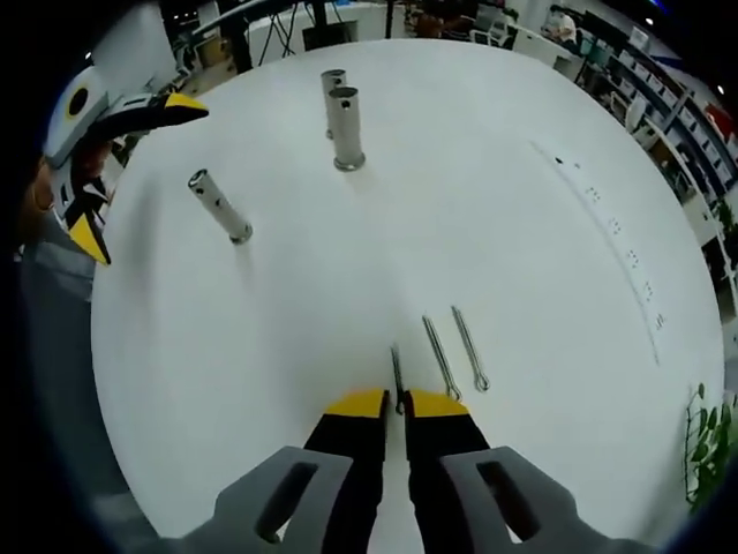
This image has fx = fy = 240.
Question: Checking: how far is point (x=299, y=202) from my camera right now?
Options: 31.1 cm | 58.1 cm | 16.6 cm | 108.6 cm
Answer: 16.6 cm

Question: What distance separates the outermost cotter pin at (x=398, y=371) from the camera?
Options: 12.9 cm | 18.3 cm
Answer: 12.9 cm

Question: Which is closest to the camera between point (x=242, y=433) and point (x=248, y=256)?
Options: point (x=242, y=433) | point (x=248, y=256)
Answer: point (x=242, y=433)

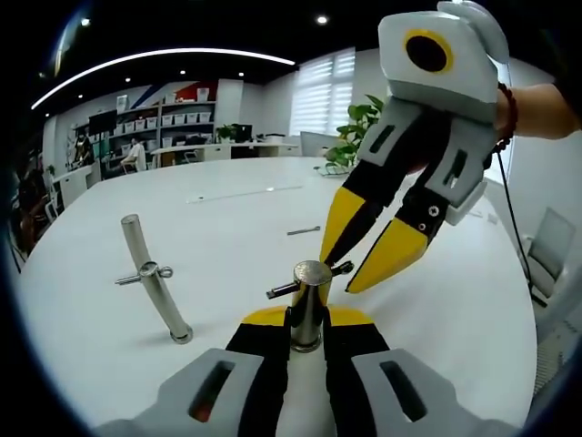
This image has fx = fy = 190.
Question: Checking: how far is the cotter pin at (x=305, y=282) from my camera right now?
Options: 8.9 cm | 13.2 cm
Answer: 8.9 cm

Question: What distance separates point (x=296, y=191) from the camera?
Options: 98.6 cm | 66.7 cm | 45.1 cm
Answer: 45.1 cm

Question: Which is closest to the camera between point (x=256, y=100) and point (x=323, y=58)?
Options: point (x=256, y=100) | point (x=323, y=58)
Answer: point (x=323, y=58)

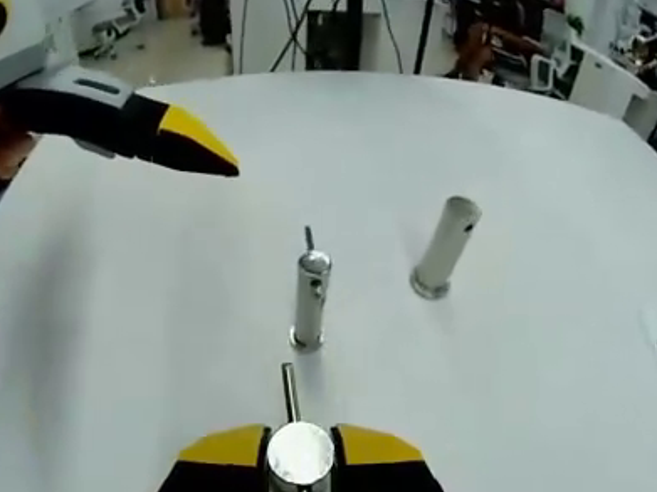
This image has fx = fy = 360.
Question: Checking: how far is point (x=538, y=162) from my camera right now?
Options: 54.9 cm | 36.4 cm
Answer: 36.4 cm

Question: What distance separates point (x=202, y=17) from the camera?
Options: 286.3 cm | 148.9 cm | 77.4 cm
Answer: 286.3 cm

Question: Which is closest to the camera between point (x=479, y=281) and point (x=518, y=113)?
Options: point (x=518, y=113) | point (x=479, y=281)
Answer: point (x=479, y=281)

